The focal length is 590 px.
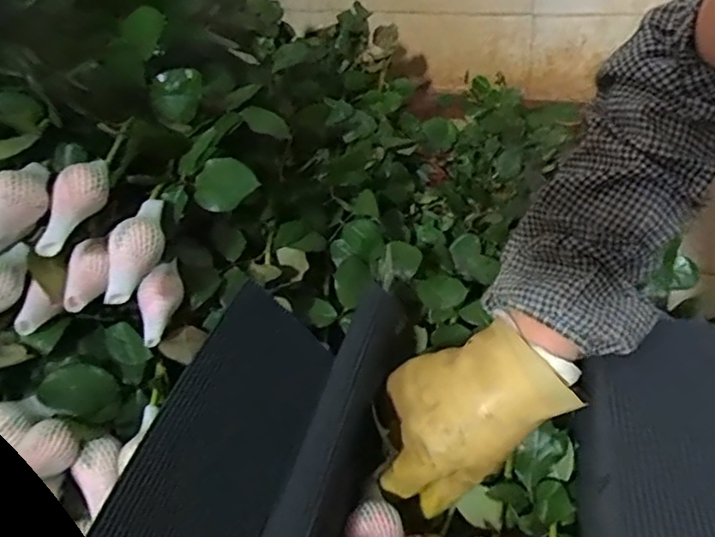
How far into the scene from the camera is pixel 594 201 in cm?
36.8

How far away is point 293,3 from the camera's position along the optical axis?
4.121ft

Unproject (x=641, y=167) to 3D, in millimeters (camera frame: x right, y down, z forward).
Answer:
(176, -62, 364)

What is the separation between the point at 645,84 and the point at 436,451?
261 millimetres

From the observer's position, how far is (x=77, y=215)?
398mm

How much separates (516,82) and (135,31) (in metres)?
0.838

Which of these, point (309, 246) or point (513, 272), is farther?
point (309, 246)

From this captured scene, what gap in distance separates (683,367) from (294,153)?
16.93 inches

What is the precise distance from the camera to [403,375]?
0.404 metres

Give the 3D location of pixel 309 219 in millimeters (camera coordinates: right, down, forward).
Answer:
(-48, -49, 582)

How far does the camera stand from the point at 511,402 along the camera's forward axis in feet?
1.174

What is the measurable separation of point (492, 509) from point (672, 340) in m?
0.162

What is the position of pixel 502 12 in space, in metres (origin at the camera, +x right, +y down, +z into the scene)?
(0.269, -0.473, 1.088)

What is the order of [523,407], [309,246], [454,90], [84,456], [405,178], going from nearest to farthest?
1. [523,407]
2. [84,456]
3. [309,246]
4. [405,178]
5. [454,90]

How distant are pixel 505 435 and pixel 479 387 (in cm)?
3.4

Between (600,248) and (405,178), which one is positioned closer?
(600,248)

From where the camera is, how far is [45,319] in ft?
1.342

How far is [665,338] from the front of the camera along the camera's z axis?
0.369 metres

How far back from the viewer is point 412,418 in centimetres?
37.2

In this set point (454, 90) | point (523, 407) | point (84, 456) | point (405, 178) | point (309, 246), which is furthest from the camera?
point (454, 90)

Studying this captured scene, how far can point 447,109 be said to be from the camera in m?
1.237

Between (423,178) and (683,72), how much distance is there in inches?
16.59

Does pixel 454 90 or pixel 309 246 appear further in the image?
pixel 454 90
